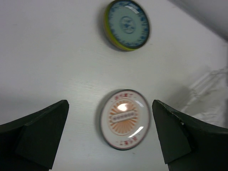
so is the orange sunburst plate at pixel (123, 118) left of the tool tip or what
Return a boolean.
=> false
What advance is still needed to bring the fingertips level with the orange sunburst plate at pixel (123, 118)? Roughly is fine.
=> That'd be 11 cm.
